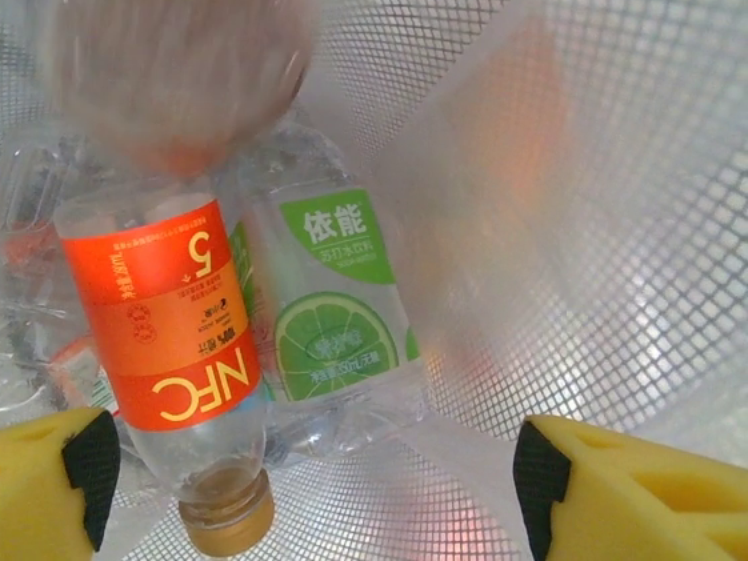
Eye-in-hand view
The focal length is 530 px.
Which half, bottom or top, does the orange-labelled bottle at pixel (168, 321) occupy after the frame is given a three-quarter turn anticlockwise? top
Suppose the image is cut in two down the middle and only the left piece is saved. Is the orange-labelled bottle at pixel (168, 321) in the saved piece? yes
